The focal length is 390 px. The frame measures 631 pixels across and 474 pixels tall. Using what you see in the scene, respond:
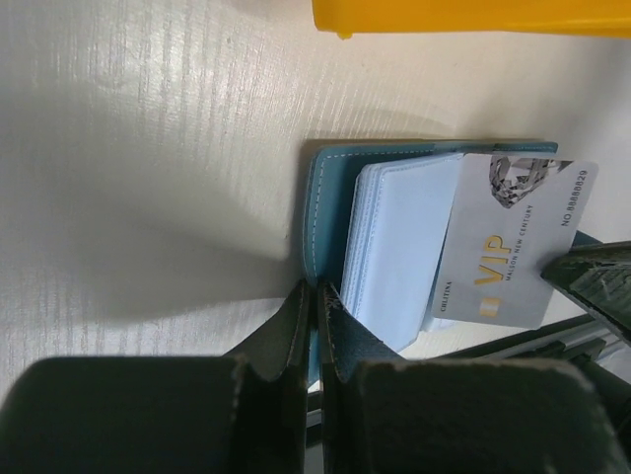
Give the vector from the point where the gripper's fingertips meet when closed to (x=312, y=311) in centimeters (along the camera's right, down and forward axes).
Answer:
(0.0, 0.4, -3.0)

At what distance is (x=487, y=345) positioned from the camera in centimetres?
30.4

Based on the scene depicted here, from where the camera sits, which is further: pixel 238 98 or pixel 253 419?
pixel 238 98

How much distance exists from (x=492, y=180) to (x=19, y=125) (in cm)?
15.6

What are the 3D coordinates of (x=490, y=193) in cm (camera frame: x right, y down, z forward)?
(7.2, -2.1, 16.1)

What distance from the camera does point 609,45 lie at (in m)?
0.20

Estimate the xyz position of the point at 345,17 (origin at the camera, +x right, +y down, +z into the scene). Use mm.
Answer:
(5, -45, 76)

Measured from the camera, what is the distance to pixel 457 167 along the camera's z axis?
0.15 meters

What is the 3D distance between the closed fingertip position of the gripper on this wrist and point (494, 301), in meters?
0.09

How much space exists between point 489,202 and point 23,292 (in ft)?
0.54

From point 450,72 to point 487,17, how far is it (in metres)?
0.08

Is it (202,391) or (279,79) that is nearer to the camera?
(202,391)

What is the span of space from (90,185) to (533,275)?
6.95 inches

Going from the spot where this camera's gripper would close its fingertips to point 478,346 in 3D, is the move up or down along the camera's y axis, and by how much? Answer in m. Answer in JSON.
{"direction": "down", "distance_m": 0.061}

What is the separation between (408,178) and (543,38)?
98mm

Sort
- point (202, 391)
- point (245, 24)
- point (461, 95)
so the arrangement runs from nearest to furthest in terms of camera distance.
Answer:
1. point (202, 391)
2. point (245, 24)
3. point (461, 95)

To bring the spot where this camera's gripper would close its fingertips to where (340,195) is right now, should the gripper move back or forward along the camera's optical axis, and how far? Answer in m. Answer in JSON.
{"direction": "back", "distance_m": 0.019}

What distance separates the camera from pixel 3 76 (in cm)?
7.5

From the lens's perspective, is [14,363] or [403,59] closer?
[14,363]

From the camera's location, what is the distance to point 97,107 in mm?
85

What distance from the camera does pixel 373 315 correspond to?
15.3 cm

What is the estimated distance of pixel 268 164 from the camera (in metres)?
0.12

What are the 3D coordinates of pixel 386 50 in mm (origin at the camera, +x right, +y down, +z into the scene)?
(22, -61, 123)

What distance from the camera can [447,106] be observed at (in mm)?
150

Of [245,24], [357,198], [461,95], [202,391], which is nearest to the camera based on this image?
[202,391]

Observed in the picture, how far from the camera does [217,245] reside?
11.9 cm
